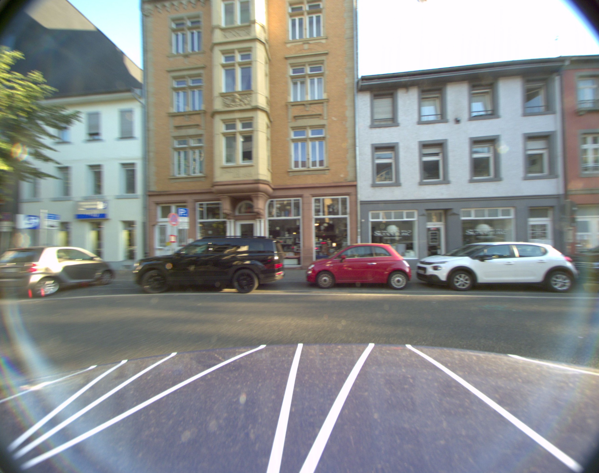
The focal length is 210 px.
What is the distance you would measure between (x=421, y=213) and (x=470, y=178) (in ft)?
9.29

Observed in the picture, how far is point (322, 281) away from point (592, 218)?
13.7 m

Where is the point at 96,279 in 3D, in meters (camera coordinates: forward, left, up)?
(7.96, 7.72, -1.54)

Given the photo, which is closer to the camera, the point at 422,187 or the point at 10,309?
the point at 10,309

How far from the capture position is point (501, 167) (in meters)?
10.1

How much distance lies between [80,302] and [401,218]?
41.8 feet

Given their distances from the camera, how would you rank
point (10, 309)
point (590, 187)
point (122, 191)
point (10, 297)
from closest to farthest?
point (10, 309) < point (10, 297) < point (590, 187) < point (122, 191)

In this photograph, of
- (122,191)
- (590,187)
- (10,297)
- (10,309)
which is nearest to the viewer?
(10,309)

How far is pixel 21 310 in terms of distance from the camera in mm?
5431

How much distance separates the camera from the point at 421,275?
7.13 m

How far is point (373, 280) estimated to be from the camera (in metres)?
6.69

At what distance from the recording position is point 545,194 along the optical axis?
9880 mm

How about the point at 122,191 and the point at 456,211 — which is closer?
the point at 456,211

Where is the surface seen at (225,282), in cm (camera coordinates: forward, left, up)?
(622, 222, -130)

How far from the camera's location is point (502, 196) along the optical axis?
1008cm

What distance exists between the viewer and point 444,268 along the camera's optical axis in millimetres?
6489

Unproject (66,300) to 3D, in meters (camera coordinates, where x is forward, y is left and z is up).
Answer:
(6.42, 7.13, -1.88)

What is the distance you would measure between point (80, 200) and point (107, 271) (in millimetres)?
7747

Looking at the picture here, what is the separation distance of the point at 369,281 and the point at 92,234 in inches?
641

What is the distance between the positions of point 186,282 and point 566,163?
665 inches

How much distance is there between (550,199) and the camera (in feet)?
32.3

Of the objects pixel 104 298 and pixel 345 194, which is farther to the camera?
pixel 345 194

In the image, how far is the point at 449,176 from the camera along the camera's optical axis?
10.3 metres
